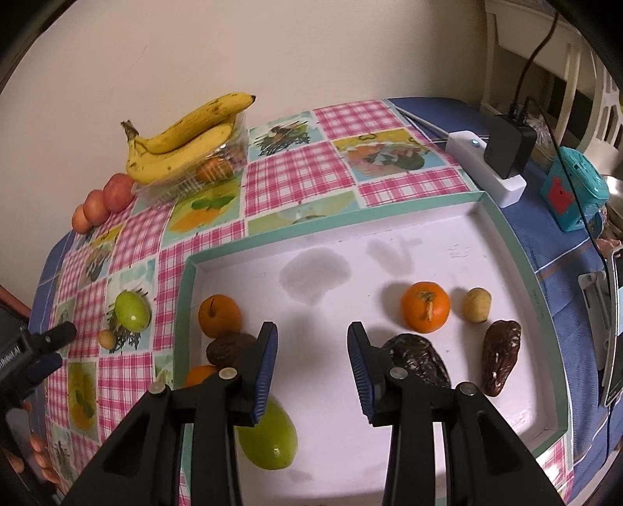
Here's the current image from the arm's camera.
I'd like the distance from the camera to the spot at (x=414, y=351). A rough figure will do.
roughly 126 mm
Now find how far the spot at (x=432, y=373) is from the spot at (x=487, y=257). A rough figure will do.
roughly 123 mm
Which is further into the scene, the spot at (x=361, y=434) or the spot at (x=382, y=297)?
the spot at (x=382, y=297)
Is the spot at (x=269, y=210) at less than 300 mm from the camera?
yes
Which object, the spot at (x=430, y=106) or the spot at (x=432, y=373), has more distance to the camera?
the spot at (x=430, y=106)
